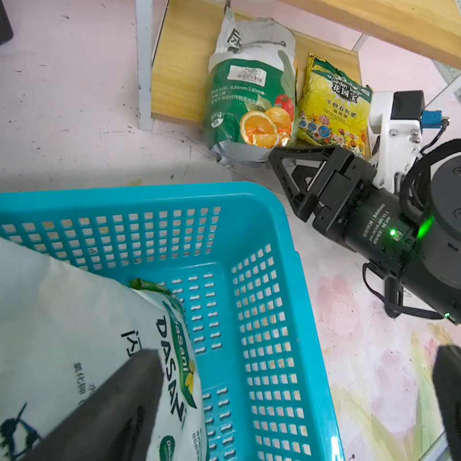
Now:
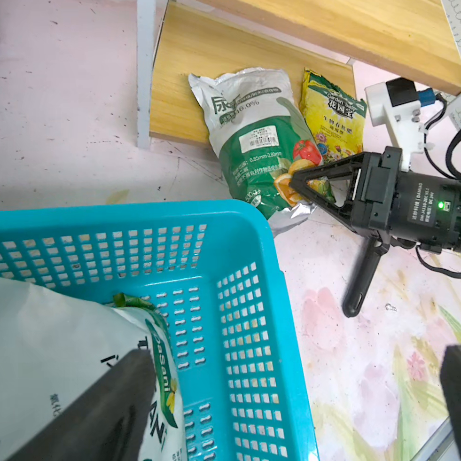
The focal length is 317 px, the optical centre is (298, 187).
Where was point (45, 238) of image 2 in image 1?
[63, 220]
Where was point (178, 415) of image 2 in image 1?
[197, 396]
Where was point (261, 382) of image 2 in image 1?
[279, 364]
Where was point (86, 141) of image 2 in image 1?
[99, 132]
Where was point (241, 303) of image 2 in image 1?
[257, 287]
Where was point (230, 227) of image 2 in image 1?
[245, 210]
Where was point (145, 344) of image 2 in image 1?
[163, 323]
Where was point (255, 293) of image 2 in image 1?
[270, 275]
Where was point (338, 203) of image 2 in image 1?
moved
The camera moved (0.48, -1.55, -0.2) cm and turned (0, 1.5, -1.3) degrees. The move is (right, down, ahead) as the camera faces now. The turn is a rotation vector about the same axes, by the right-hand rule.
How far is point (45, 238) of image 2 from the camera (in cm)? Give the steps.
Same point in image 1: (63, 220)
Lens distortion: small
With the camera's turn undone = (63, 220) rotated by (0, -1.5, 1.3) degrees = (49, 215)
Disparity in y = 215 − 238 = -23 px
Pixels from centre = 215 − 187 = 28 px
Depth = (focal length × move down − pixels from centre × move ahead) ÷ disparity = (317 × (-1.55) − 28 × (-0.2)) ÷ (-23) = (-491.35 − (-5.6)) ÷ (-23) = -485.75 ÷ (-23) = 21.1 cm
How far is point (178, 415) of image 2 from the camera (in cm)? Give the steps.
Same point in image 1: (197, 396)
Lens distortion: small, but non-square pixels can throw off triangulation
Depth by eye ≈ 23.9 cm
